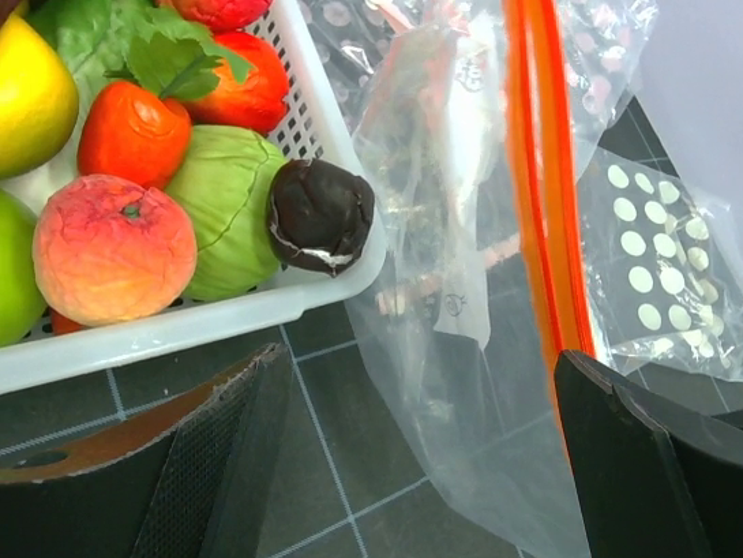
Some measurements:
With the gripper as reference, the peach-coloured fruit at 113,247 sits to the left.
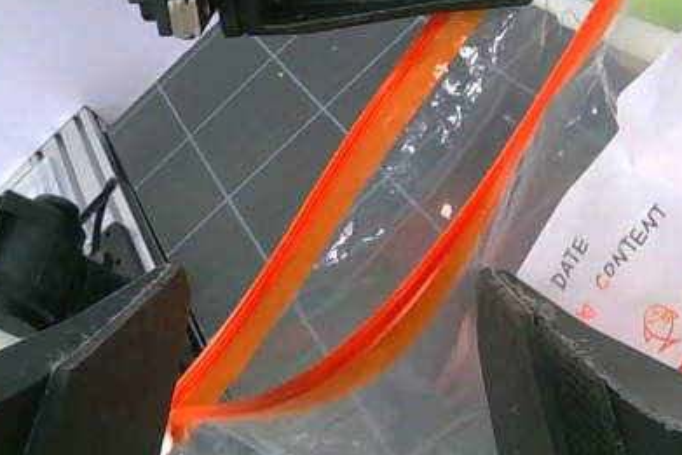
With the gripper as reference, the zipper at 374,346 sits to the right.
